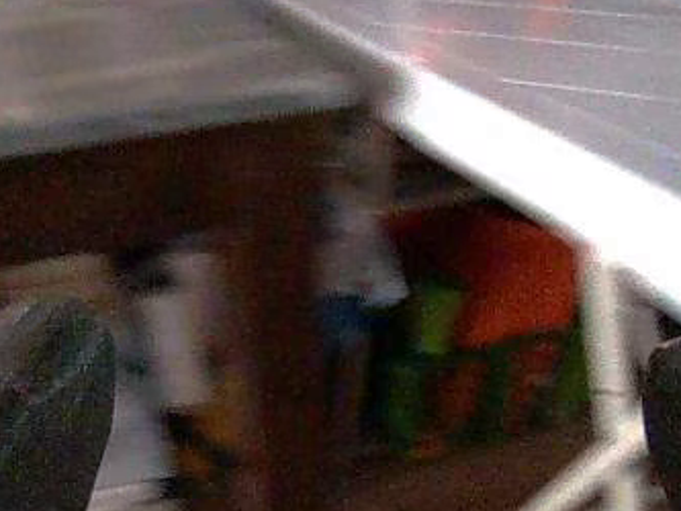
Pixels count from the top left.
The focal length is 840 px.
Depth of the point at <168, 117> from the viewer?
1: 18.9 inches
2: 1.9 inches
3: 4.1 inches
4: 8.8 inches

1

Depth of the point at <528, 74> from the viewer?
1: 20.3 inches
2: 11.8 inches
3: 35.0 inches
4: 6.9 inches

1

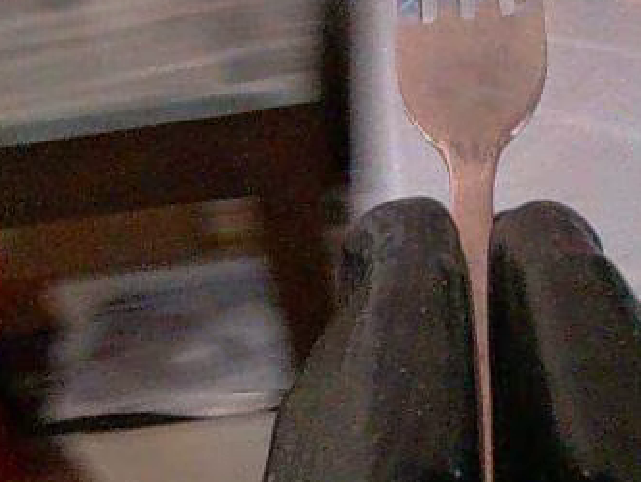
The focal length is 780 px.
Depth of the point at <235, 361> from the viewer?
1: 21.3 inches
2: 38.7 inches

2

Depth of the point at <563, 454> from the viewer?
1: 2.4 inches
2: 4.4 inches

1

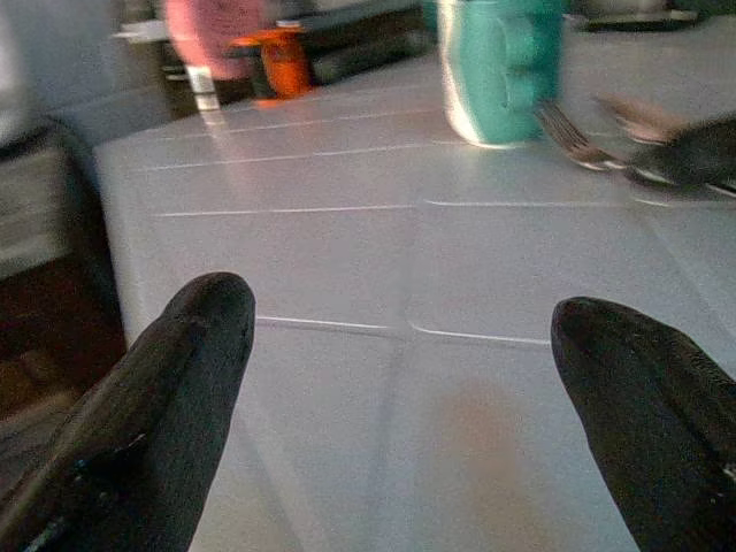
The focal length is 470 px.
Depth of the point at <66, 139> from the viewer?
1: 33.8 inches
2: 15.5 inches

1

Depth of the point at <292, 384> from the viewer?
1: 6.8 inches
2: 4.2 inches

1

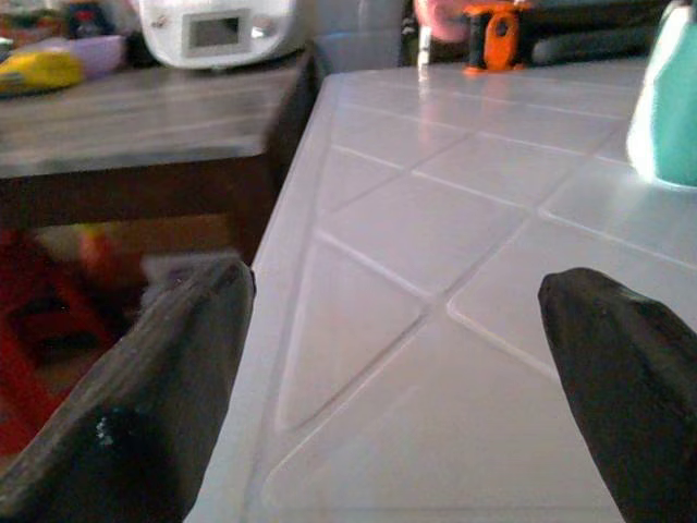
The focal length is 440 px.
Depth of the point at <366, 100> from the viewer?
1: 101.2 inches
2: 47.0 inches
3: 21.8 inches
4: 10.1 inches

3

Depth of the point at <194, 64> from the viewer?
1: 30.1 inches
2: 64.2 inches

1

